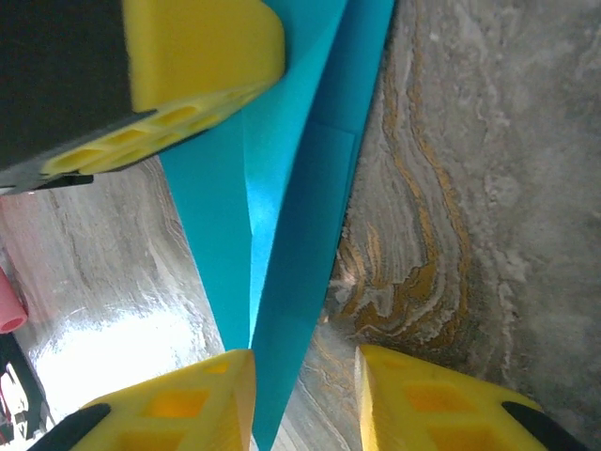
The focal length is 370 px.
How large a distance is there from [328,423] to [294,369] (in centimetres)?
2.0

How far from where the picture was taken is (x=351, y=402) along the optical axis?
4.07 inches

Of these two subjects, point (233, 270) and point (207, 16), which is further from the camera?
point (233, 270)

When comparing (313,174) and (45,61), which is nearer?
(45,61)

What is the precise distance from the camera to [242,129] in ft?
0.362

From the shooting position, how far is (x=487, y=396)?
6.5cm

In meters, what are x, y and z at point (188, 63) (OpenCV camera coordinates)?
(-0.022, -0.032, 0.072)

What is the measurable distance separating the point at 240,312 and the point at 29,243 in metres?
0.232

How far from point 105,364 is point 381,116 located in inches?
8.33

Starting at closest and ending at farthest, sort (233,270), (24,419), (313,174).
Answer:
(313,174), (233,270), (24,419)

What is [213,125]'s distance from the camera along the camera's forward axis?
0.112 m

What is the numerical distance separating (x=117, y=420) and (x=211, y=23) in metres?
0.076

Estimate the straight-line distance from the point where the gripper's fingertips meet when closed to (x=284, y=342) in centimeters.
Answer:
1.5

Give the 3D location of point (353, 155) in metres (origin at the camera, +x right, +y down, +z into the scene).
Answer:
(0.013, -0.017, 0.089)

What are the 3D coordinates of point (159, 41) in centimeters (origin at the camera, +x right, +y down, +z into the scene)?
(-2.6, -3.4, 6.7)

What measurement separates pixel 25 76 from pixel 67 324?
0.227 m

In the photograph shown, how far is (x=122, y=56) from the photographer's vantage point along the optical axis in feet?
0.216

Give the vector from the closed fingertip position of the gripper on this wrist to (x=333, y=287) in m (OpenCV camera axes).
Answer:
(0.008, -0.019, 0.008)

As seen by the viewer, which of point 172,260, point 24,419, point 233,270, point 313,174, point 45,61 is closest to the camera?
point 45,61

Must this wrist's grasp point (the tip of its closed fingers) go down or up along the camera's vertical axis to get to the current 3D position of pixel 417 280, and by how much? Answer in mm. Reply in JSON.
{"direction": "up", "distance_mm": 23}

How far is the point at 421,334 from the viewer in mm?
87

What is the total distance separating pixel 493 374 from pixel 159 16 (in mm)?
98

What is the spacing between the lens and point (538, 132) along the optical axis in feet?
0.219

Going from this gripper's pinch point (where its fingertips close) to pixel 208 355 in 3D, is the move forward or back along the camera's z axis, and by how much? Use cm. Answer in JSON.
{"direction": "forward", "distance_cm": 5.1}

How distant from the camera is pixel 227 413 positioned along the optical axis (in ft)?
0.215

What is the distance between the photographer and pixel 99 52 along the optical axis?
0.215 ft

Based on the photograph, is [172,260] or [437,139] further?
[172,260]
